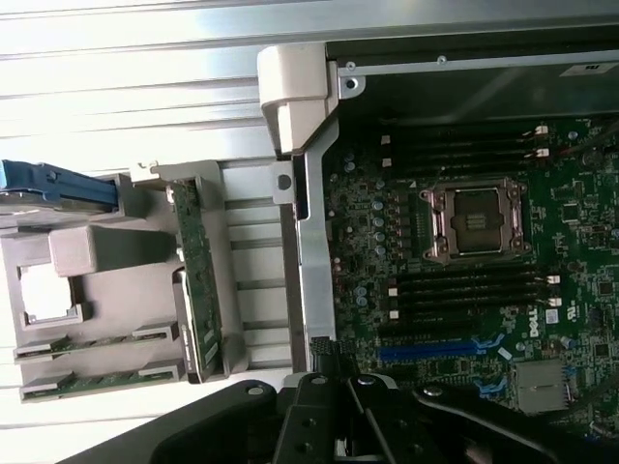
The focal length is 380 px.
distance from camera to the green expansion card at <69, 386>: 35 cm
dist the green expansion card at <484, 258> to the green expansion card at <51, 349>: 40 cm
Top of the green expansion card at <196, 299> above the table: 8 cm
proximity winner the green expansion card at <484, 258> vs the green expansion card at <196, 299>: the green expansion card at <196, 299>
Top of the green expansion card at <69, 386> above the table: 3 cm
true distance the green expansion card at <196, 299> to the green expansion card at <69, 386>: 17 cm
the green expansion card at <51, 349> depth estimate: 34 cm
